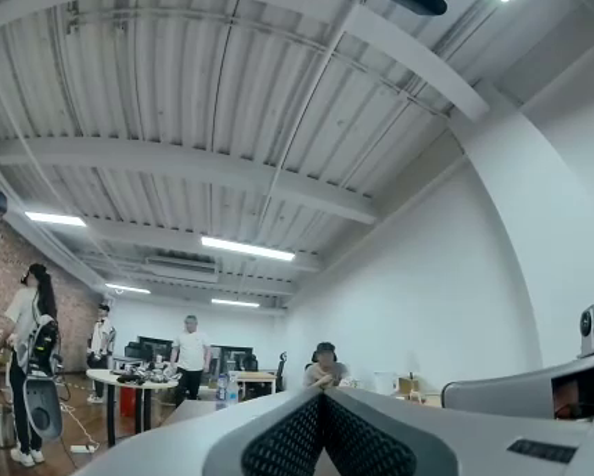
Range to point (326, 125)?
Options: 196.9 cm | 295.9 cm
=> 196.9 cm
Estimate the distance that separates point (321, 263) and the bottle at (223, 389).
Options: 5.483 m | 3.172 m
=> 3.172 m
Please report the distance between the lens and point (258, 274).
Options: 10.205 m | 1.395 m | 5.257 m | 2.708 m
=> 5.257 m
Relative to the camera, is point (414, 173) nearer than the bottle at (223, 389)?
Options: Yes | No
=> No
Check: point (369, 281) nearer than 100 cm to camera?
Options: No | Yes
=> No
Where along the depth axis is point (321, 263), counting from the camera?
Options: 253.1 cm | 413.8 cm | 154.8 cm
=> 413.8 cm
